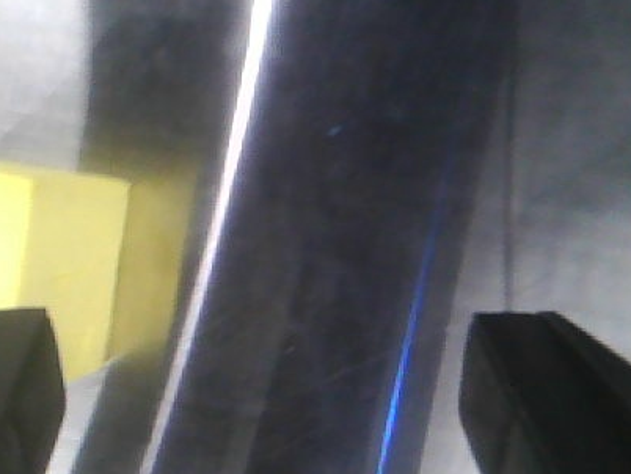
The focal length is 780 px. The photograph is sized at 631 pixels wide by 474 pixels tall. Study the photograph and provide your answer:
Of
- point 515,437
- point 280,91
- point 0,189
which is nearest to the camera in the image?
point 515,437

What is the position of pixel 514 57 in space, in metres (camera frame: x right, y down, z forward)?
(0.056, -0.051, 0.223)

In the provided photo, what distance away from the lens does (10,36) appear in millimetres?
249

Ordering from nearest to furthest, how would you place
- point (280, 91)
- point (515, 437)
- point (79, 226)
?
point (515, 437) → point (79, 226) → point (280, 91)

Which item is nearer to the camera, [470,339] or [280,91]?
[470,339]

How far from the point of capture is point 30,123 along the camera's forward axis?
0.817ft

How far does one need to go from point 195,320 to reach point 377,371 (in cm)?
5.7

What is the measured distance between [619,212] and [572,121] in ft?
0.09

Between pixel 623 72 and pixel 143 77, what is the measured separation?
140mm

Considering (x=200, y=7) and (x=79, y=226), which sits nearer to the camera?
(x=79, y=226)

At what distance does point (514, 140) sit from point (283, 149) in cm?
6.7

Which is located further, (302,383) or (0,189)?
(302,383)

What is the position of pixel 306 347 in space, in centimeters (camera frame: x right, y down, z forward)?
(-0.3, 3.3, 23.7)

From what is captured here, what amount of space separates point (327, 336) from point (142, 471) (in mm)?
73

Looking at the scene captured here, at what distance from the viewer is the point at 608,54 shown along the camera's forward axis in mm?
217

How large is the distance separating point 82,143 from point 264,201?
0.210 ft

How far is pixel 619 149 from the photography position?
0.705ft

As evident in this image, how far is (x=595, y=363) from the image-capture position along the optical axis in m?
0.10

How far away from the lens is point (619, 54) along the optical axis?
216mm

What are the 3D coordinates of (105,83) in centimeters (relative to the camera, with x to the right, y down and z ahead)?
(-6.8, -4.9, 24.4)

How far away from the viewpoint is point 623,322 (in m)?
0.22

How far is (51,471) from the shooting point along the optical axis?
0.24 metres

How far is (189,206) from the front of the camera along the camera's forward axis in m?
0.24
